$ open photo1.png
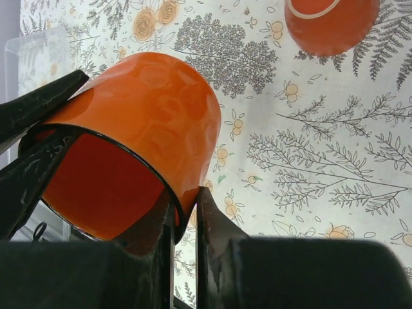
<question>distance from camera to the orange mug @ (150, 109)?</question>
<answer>11.8 cm.</answer>
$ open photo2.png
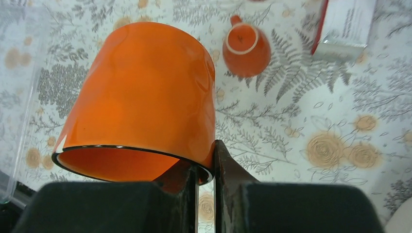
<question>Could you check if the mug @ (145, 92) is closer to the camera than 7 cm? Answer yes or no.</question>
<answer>No.</answer>
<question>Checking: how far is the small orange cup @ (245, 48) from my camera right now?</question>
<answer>About 24.3 cm.</answer>
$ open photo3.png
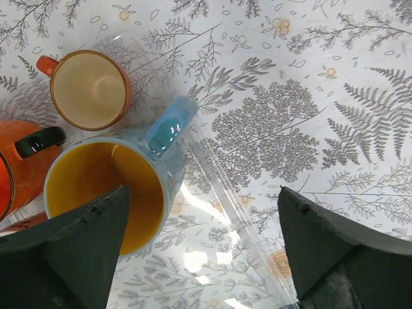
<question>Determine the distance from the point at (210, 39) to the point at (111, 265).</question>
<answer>About 22.4 cm.</answer>
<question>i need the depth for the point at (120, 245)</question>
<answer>Looks like 13.3 cm.</answer>
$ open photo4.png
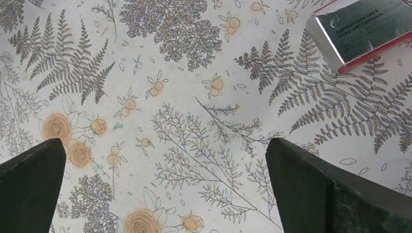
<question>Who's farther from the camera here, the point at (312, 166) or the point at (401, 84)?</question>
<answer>It's the point at (401, 84).</answer>
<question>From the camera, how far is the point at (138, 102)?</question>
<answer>Approximately 36.9 cm.</answer>
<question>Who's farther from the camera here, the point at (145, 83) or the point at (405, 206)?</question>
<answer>The point at (145, 83) lies farther out.</answer>
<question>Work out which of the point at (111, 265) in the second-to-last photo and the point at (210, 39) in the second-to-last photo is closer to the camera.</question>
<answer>It looks like the point at (111, 265) in the second-to-last photo is nearer.</answer>
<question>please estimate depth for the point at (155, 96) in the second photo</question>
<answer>9.9 cm.</answer>
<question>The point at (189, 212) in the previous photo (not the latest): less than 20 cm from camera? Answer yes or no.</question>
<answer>No.</answer>
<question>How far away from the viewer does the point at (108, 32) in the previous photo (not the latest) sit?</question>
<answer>The depth is 27.0 cm.</answer>
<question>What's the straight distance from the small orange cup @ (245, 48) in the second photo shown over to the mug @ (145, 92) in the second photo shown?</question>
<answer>Straight line: 17.5 cm.</answer>
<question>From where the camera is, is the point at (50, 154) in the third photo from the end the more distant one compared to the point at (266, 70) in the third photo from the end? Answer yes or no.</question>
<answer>Yes.</answer>
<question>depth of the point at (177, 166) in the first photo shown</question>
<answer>11.7 cm or so.</answer>
